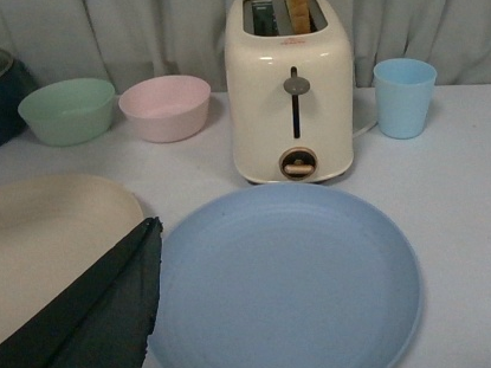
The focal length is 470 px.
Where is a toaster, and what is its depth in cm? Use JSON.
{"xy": [289, 79], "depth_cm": 43.3}
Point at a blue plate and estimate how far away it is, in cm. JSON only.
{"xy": [291, 286], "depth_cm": 39.4}
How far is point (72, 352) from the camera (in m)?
0.071
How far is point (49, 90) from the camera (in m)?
0.638
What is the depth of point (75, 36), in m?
0.636
